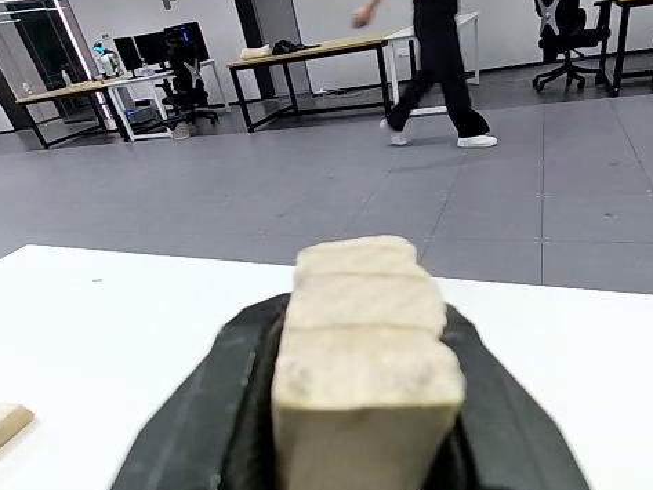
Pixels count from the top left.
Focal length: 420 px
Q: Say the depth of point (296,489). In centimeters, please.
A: 6.3 cm
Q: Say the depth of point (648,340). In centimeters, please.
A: 28.2 cm
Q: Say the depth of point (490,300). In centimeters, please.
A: 35.2 cm
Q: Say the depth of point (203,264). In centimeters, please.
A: 52.5 cm
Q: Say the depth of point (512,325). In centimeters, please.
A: 32.4 cm
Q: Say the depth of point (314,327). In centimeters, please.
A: 6.7 cm
